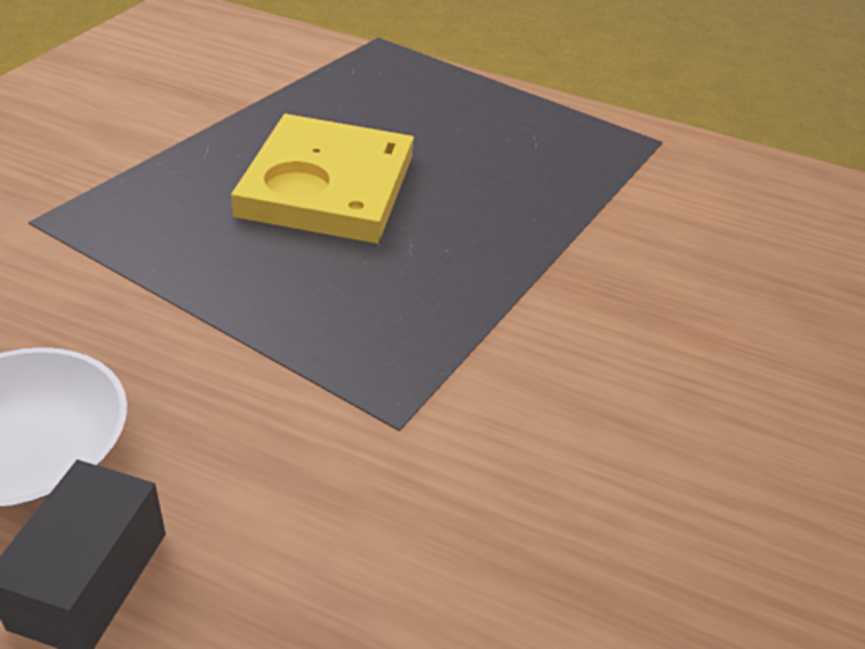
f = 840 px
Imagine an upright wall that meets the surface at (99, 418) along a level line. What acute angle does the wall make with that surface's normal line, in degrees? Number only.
37
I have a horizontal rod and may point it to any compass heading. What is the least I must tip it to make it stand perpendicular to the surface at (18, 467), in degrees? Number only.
90
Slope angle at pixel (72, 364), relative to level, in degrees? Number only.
55
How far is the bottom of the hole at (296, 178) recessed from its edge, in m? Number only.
0.009
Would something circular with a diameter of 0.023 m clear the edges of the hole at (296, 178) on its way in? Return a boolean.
true
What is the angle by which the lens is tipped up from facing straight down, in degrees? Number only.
48
